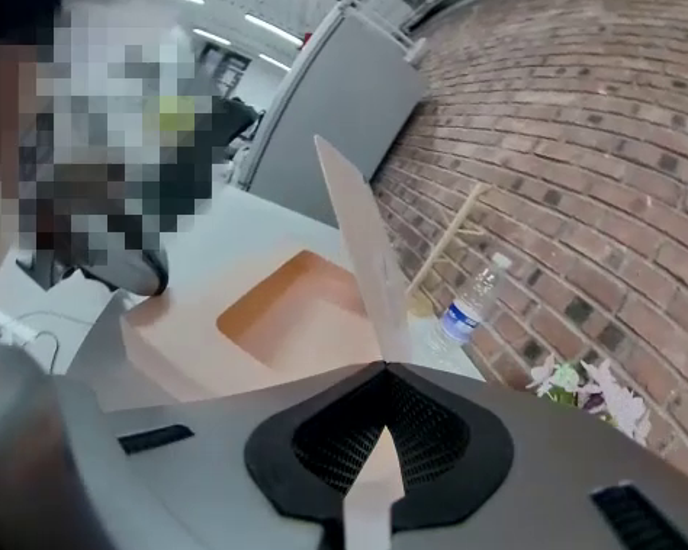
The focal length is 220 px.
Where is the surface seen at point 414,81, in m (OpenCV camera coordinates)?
(0.287, -0.883, 0.744)

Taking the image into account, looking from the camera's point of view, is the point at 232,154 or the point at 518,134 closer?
the point at 518,134

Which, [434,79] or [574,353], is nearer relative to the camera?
[574,353]

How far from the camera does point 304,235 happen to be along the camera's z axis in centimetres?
59.0

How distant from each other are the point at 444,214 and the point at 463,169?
0.164 m

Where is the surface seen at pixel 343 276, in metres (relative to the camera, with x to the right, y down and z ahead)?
(-0.002, 0.003, 0.404)

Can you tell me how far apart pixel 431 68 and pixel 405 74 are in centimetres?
43.4

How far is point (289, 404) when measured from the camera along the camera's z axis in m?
0.075

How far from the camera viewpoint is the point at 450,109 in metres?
0.683

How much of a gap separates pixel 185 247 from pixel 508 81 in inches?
39.68

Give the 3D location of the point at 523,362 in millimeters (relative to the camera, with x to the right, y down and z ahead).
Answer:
(342, 184, 333)

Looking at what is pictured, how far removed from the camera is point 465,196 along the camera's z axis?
1.813 feet

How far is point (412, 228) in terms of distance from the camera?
2.408 feet

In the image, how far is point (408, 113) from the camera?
0.840 metres

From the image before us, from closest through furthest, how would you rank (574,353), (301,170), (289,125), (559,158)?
(574,353) < (559,158) < (289,125) < (301,170)

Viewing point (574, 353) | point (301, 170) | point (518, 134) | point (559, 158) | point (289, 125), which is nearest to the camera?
point (574, 353)

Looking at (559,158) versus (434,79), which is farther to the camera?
(434,79)

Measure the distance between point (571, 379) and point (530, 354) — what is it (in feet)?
0.461

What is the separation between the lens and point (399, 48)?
1.020 meters

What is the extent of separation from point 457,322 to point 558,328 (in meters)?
0.207

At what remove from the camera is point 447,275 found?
21.88 inches

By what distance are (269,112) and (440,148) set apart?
69.6 cm

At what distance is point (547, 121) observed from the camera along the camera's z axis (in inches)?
12.98
